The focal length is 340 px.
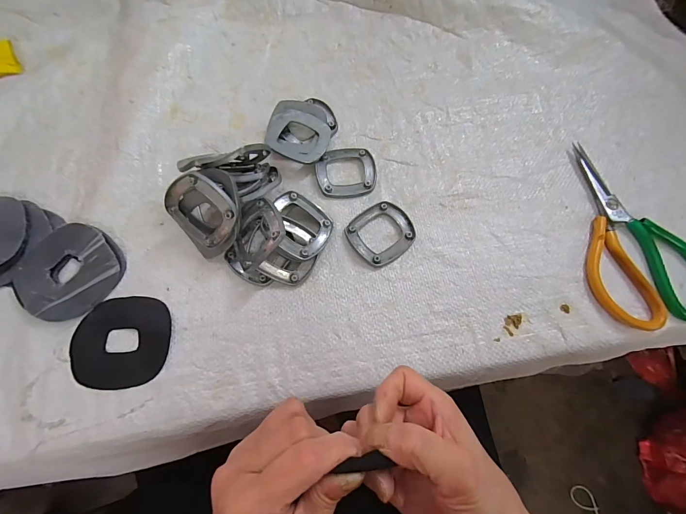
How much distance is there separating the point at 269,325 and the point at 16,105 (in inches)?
15.15

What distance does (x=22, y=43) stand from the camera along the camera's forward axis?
1.332 feet

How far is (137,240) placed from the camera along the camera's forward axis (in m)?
0.328

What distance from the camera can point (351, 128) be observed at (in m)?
0.376

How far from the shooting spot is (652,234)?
32.5cm

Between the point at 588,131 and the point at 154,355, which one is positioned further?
the point at 588,131

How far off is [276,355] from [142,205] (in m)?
0.202

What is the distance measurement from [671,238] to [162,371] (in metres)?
0.477

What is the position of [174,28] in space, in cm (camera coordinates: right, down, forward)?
(-19.8, -26.8, 40.0)

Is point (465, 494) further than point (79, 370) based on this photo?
No

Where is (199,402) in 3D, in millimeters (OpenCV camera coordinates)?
(-118, 120, 280)

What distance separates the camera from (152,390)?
28.1 cm

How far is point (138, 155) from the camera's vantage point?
35.0 centimetres

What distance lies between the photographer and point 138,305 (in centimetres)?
30.4

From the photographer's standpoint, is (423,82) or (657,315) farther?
(423,82)

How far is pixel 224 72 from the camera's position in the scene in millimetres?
401

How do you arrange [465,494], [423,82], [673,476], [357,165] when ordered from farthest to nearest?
1. [673,476]
2. [423,82]
3. [357,165]
4. [465,494]

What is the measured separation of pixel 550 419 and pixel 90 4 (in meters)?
1.248

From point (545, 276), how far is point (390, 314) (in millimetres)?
152

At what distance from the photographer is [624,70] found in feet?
1.319

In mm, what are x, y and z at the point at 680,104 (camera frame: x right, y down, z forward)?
(384, -173, 387)

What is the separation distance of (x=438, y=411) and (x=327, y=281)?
0.149 meters

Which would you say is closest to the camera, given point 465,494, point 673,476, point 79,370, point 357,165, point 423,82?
point 465,494
